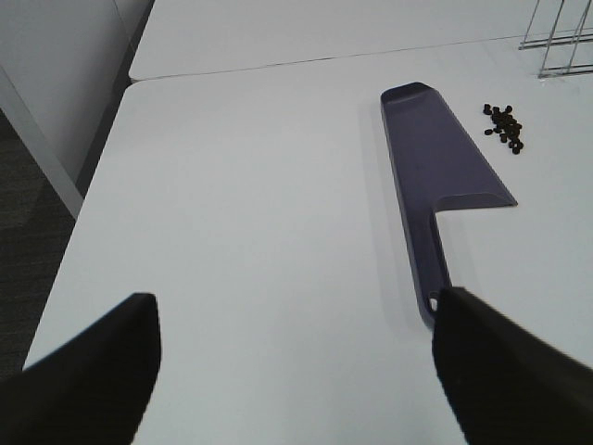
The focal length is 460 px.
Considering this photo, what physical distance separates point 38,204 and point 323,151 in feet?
4.14

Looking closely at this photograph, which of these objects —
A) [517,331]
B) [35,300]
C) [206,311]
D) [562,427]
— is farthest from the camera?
[35,300]

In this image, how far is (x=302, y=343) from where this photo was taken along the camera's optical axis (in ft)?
1.26

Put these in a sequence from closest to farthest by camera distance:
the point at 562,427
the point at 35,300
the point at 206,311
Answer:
the point at 562,427
the point at 206,311
the point at 35,300

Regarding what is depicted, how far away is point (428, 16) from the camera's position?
766mm

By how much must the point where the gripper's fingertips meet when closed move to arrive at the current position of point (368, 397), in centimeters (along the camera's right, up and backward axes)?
(5.6, -11.6, -22.8)

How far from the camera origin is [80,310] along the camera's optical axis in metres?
0.43

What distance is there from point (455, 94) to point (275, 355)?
1.399 ft

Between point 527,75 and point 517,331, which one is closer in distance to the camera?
point 517,331

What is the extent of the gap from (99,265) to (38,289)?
0.96 metres

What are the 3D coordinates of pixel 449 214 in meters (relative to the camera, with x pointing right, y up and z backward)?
(0.160, -0.013, -0.472)

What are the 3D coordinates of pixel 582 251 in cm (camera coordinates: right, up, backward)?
(26.5, -4.6, -42.6)

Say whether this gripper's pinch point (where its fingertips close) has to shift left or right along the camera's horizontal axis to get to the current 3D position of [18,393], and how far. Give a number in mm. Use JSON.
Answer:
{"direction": "left", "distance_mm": 44}

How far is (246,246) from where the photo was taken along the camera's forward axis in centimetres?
46.0

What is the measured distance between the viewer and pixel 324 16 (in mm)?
793

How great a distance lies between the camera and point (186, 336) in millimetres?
398

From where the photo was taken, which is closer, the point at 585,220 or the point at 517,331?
the point at 517,331

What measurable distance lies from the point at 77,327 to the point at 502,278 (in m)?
0.38

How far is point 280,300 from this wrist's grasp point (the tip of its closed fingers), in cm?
29.8

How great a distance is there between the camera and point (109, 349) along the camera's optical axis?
0.09 meters

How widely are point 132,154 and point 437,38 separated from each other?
1.601 ft

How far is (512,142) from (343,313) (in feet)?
1.00

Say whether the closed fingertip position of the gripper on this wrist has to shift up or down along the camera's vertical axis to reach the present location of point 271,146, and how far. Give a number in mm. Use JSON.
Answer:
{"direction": "up", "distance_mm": 100}

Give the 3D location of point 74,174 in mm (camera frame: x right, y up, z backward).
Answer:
(-290, 36, -606)

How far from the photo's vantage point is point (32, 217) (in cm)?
144.0

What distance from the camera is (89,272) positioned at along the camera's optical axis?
0.46 metres

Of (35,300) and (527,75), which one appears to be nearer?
(527,75)
